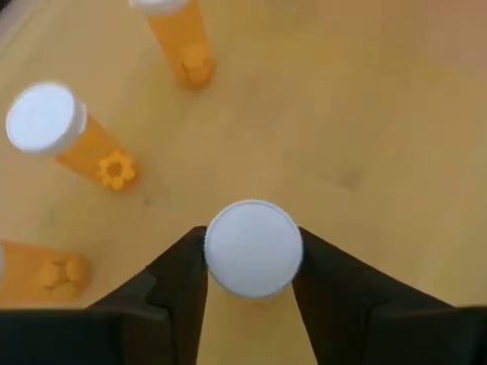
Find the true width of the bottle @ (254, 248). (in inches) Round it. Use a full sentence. Measured across, the bottle @ (254, 248) comes to 1 inch.
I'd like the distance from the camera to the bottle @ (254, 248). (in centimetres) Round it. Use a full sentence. The bottle @ (254, 248) lies at roughly 9 centimetres from the camera.
